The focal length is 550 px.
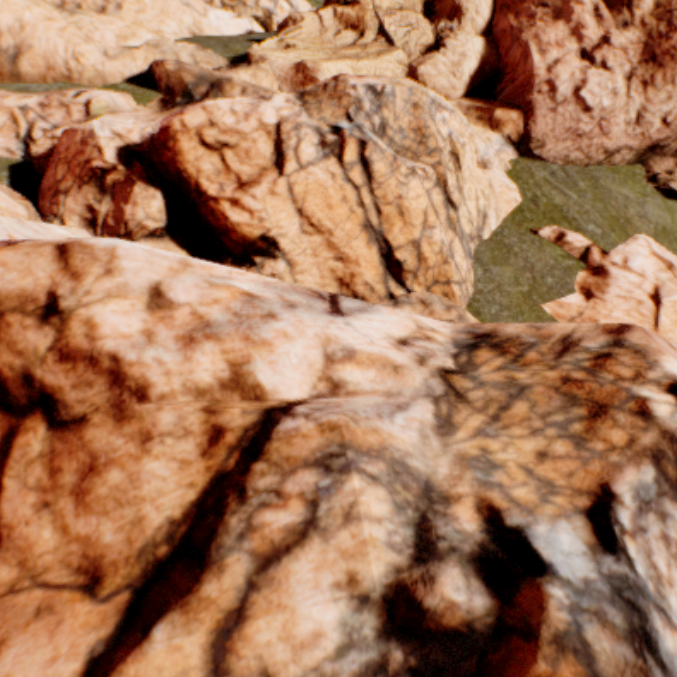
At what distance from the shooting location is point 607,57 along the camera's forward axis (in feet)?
42.2

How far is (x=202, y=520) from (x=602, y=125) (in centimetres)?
1362

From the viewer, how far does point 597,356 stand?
4.78m

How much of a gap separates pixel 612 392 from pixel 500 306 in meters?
6.53

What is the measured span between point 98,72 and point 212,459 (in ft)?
38.6

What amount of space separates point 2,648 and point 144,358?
196 cm

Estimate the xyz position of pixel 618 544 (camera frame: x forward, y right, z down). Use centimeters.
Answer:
(336, 180, 132)

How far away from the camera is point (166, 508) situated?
161 inches

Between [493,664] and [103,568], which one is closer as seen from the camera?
[493,664]

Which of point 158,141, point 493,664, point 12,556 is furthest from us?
point 158,141

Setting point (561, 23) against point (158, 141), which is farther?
point (561, 23)

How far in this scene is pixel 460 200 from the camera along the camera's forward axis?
1089 centimetres

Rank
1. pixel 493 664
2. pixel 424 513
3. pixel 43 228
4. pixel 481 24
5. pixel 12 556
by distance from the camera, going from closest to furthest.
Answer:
pixel 493 664
pixel 424 513
pixel 12 556
pixel 43 228
pixel 481 24

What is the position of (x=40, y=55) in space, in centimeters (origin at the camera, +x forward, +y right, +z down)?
(1226, -616, -599)

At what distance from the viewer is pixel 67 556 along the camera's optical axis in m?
4.17

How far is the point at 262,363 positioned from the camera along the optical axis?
4627 millimetres

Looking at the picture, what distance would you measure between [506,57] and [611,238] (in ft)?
20.1

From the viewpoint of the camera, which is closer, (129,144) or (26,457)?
(26,457)

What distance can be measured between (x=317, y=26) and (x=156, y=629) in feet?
50.1

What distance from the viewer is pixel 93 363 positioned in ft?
14.9

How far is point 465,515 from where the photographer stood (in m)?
3.68

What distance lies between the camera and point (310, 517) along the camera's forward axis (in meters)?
3.71

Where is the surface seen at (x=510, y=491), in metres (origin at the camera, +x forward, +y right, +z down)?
(3.78, 1.22, 1.07)
